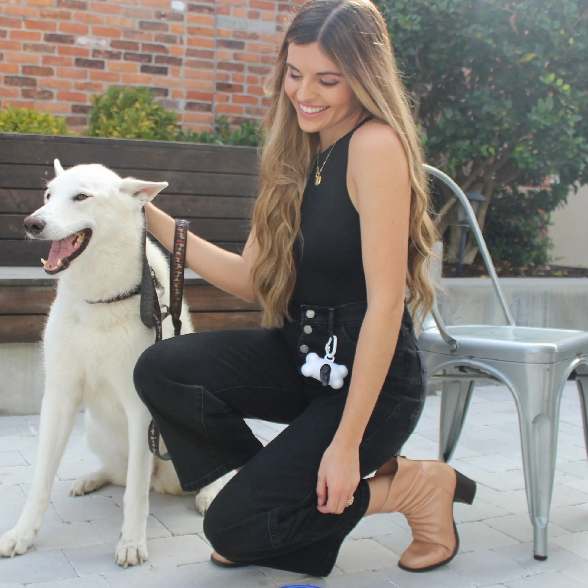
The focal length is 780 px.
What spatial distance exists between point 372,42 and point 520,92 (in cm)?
345

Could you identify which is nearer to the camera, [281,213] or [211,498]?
[281,213]

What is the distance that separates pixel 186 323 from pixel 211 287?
1.31 meters

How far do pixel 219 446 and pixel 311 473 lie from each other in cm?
35

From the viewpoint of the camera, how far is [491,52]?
4962 mm

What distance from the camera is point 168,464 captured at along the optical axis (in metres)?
2.67

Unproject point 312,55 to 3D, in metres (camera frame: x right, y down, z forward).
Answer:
(0.05, -0.60, 1.96)

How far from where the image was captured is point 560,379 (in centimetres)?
232

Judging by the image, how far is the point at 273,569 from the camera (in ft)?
7.17

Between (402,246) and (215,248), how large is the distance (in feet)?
2.44

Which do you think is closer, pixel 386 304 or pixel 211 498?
pixel 386 304

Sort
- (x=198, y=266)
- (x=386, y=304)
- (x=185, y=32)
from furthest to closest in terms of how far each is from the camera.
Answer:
(x=185, y=32) > (x=198, y=266) > (x=386, y=304)

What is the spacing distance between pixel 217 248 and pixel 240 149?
2335mm

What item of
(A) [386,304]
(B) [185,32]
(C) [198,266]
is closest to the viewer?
(A) [386,304]

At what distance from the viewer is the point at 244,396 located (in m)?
2.18

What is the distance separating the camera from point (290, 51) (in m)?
2.01

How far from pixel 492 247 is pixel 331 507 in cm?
456

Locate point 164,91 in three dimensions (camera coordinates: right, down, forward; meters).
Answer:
(-0.97, -1.51, 5.82)

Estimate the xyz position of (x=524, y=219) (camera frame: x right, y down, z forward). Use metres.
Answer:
(1.83, -0.59, 6.18)

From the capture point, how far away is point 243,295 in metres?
2.45

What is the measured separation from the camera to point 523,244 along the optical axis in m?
6.28

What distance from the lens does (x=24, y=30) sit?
17.6 feet

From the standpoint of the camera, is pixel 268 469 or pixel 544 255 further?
pixel 544 255
